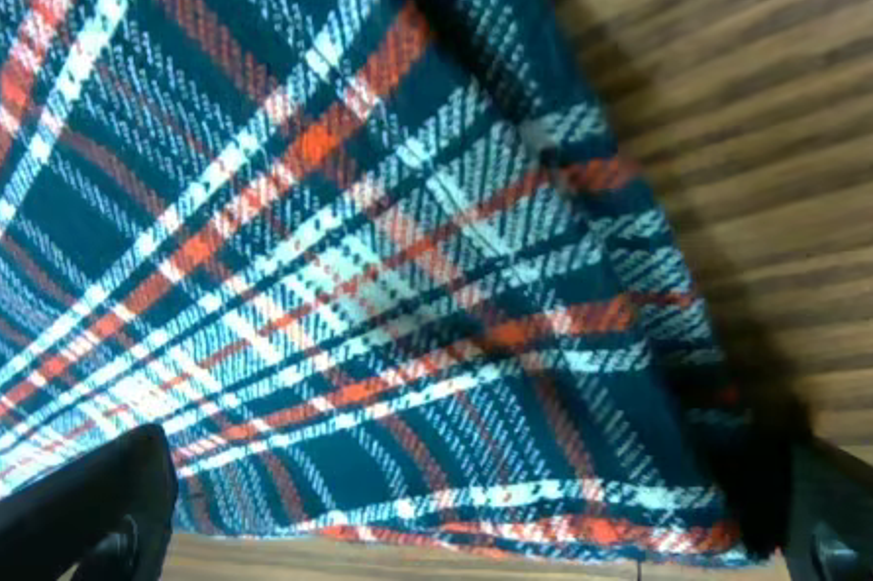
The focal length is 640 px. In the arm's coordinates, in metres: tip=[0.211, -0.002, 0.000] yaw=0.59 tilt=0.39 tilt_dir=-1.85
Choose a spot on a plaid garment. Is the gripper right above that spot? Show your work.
Plaid garment: at (263, 216)
Going straight down, the gripper lands at: (506, 399)
Gap right in the picture ≈ -0.039 m
Gap up in the picture ≈ 0.028 m
Picture right, in the arm's axes = (cos(yaw), sin(yaw)) = (cos(0.59), sin(0.59)) = (0.831, 0.556)
Picture up, in the arm's axes = (-sin(yaw), cos(yaw)) = (-0.556, 0.831)
Move = gap right × picture right + gap up × picture up = -0.039 × (0.831, 0.556) + 0.028 × (-0.556, 0.831) = (-0.048, 0.002) m
Goal = tip + move = (0.211, -0.002) + (-0.048, 0.002) = (0.163, 0.000) m
Length of the move = √((-0.048)² + 0.002²) = 0.048 m
Lined up (within 0.02 m)? 0.048 ≥ 0.02, so no
